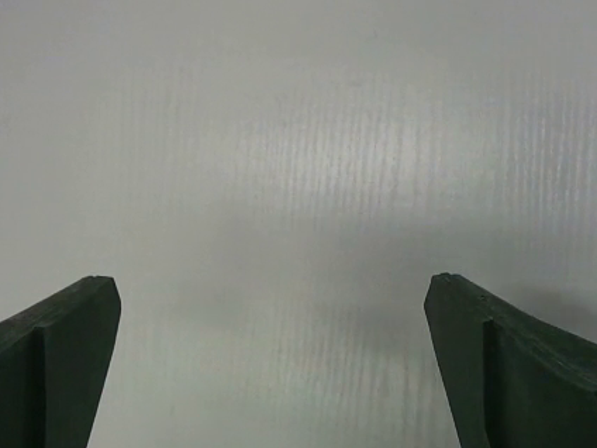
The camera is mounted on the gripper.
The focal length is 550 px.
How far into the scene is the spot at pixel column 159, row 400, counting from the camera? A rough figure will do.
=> 24 centimeters
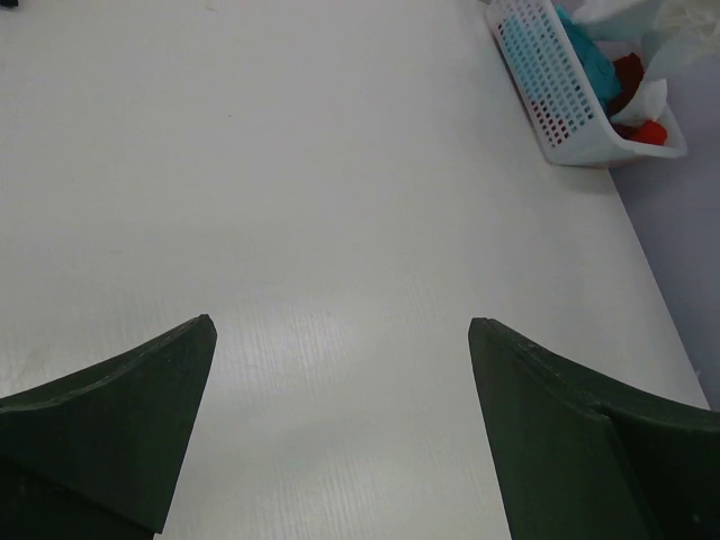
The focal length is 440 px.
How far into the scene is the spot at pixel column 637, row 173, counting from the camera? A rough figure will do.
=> 76 centimeters
